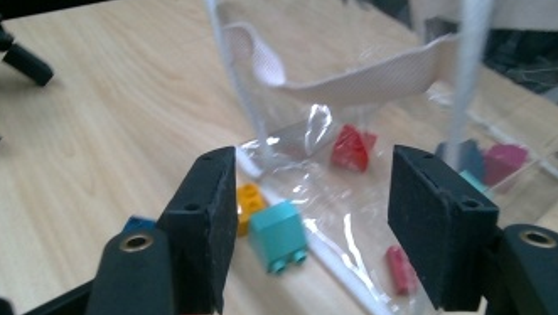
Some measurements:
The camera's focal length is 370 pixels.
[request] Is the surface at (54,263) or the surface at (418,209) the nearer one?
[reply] surface at (418,209)
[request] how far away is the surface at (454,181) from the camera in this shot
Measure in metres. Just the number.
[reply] 0.082
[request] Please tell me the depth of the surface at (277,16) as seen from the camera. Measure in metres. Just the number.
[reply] 0.238
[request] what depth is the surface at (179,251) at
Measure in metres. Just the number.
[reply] 0.073
